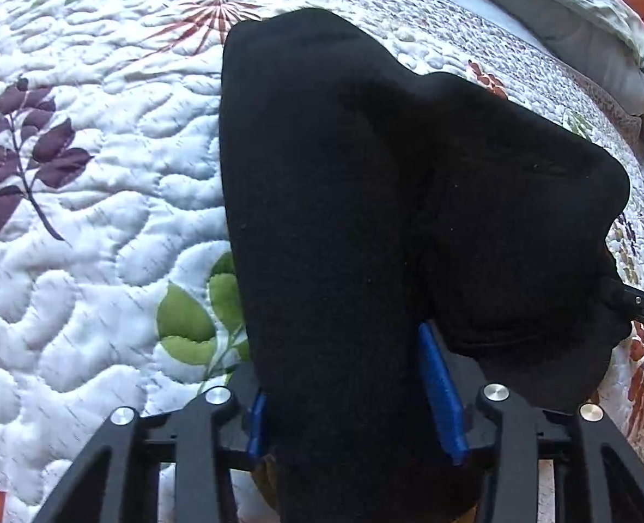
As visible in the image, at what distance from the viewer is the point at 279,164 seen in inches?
3.73

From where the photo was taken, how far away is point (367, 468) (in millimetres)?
86

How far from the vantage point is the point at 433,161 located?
0.399 feet

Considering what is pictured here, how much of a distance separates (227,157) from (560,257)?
15.2 centimetres

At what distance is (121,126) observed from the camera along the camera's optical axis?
0.119m

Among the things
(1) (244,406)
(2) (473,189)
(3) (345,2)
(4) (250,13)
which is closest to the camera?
(1) (244,406)

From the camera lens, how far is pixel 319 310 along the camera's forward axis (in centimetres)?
9.2

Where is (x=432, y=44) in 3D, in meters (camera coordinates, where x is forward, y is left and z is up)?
(0.267, -0.105, 0.214)

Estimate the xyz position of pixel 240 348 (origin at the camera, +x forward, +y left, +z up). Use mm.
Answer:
(112, 29, -31)

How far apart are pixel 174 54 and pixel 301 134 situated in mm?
115

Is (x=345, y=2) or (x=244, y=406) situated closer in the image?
(x=244, y=406)

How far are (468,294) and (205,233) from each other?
0.103m

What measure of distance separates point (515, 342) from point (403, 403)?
6.5 centimetres

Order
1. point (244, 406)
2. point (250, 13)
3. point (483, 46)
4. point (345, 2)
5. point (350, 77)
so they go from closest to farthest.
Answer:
point (244, 406)
point (350, 77)
point (250, 13)
point (345, 2)
point (483, 46)

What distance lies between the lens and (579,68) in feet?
1.593

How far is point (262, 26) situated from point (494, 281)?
0.143 metres

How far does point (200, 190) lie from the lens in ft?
0.411

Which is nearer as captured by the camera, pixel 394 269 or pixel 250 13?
pixel 394 269

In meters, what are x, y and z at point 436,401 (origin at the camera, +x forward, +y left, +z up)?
(0.084, -0.031, -0.040)

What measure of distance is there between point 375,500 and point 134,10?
0.906ft

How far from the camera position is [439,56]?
0.845 feet

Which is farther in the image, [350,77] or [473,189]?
[473,189]

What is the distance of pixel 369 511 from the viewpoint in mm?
82
